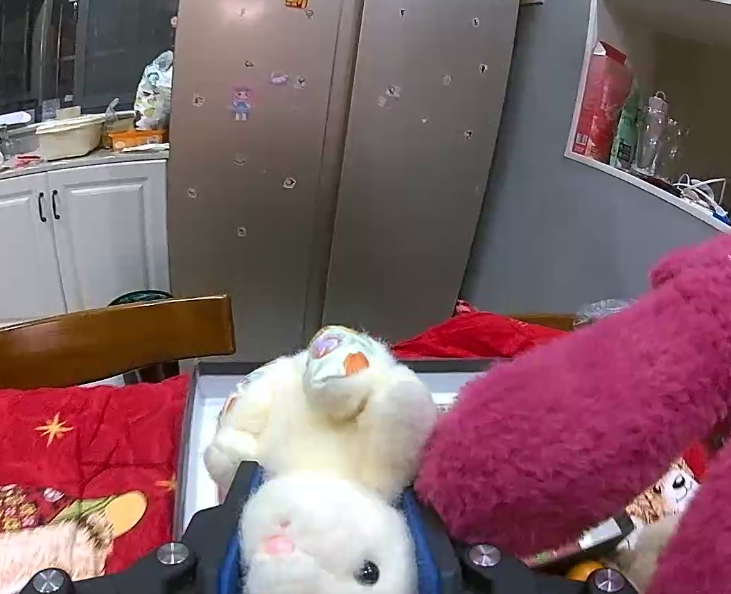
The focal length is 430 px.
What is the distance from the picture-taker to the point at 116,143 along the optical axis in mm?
1309

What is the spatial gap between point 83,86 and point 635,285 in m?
2.084

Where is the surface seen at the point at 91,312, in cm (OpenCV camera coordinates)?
(-32.5, 0.9, 43.5)

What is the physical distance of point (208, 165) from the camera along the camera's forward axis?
3.210 ft

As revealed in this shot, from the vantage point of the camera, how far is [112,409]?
0.308 m

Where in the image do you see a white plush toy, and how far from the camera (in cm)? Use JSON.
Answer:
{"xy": [336, 434], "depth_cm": 10.1}

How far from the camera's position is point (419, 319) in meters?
1.404

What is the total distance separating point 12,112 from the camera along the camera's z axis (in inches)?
50.98

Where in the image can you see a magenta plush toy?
(612, 434)

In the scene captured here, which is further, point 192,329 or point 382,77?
point 382,77

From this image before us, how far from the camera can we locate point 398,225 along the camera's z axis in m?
1.222

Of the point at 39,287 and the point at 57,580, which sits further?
the point at 39,287

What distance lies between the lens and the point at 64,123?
3.737ft

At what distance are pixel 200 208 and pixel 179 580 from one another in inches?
42.35

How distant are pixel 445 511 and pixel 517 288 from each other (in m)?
1.224

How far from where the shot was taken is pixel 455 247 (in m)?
1.319

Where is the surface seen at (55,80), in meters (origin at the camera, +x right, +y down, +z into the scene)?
(-1.306, -1.029, 1.326)

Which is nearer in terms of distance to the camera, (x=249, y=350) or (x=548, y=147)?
(x=548, y=147)

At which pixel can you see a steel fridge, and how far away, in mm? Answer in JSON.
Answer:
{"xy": [336, 123], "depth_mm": 1030}

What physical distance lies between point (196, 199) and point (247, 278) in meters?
0.272

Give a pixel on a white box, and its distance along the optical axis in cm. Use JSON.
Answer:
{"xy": [195, 427], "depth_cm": 29.2}
